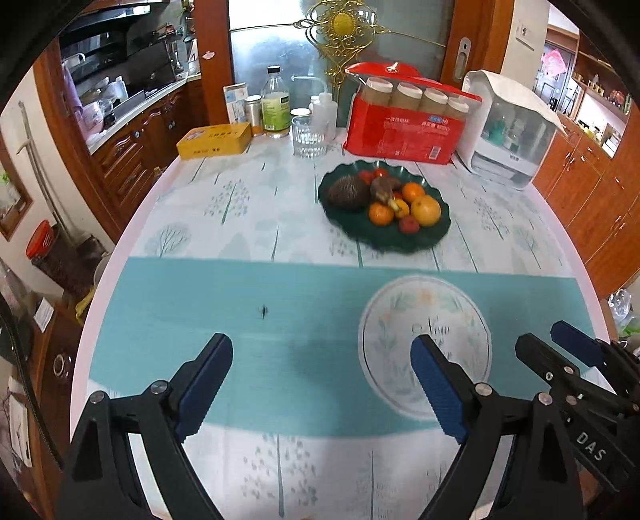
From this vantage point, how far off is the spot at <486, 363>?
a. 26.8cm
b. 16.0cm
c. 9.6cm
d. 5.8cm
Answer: a.
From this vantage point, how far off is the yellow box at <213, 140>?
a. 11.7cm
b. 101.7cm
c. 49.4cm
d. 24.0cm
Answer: c.
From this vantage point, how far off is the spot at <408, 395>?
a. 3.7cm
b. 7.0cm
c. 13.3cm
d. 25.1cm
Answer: d.
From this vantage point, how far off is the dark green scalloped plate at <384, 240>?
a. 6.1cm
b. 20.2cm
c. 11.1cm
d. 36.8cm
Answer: d.
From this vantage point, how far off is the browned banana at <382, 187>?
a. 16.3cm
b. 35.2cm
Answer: b.
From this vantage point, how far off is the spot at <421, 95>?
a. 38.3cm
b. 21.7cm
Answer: a.
